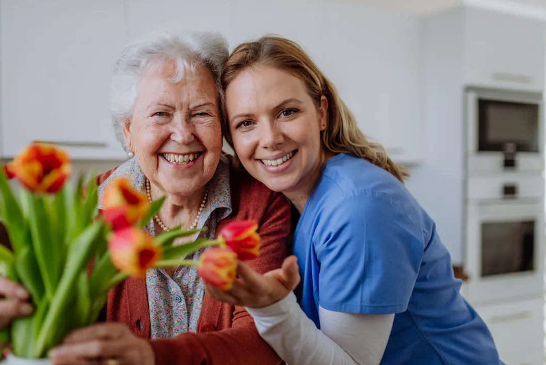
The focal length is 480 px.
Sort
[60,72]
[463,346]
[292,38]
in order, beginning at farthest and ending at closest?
[292,38] > [60,72] > [463,346]

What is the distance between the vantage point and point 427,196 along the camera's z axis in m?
2.99

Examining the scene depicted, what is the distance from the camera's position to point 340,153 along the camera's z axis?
44.1 inches

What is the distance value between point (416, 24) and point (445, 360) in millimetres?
2435

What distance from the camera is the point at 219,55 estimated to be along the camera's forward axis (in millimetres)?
1083

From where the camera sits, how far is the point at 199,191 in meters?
1.11

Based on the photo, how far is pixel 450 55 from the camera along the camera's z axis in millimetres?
2852

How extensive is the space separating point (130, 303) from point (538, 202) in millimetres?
2873

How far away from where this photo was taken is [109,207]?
0.47 meters

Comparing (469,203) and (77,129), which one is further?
(469,203)

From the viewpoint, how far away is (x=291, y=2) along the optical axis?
2587 mm

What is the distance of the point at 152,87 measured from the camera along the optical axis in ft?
3.27

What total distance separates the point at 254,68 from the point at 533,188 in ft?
8.62

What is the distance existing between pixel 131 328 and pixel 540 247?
2880 millimetres

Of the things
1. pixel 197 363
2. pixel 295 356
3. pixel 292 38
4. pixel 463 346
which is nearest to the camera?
pixel 197 363

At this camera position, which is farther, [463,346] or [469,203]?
[469,203]

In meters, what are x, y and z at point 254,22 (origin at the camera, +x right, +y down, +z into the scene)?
(-0.10, -0.82, 2.49)

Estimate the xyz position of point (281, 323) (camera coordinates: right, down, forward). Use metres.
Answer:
(0.01, 0.22, 0.76)

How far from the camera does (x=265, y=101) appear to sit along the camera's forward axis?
3.32 feet

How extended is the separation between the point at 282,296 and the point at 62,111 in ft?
5.91

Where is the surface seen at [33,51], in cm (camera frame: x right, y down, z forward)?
(-105, -57, 210)

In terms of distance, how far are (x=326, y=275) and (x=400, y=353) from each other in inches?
11.0

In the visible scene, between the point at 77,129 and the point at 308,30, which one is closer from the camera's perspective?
the point at 77,129
